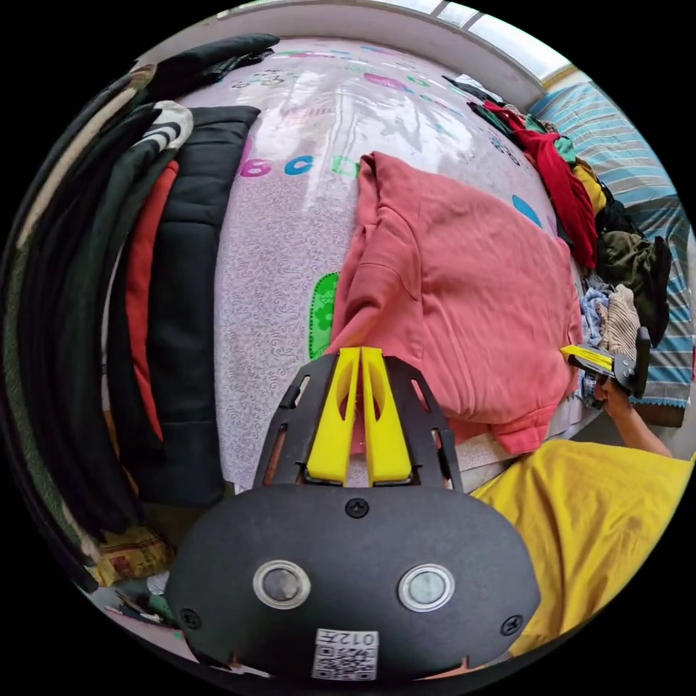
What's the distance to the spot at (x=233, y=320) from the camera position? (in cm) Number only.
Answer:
19.1
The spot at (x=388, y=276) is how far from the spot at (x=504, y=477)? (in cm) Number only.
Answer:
36.1
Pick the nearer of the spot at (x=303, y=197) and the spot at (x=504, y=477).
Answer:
spot at (x=303, y=197)
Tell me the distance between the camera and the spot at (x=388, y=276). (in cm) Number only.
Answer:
17.2
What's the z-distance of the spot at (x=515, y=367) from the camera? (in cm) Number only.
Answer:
22.8
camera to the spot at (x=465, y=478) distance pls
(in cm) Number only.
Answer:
24.8
